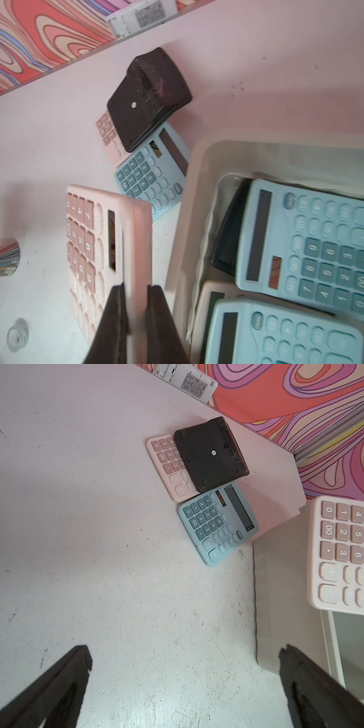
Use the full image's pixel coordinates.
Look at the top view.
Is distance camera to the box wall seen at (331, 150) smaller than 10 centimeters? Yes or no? no
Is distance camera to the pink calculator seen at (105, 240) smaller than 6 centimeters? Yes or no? no
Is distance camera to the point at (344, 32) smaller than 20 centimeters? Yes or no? no
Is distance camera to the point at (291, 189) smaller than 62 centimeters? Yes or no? yes
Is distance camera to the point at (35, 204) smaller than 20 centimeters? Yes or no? no
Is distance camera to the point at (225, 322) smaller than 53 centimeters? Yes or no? yes
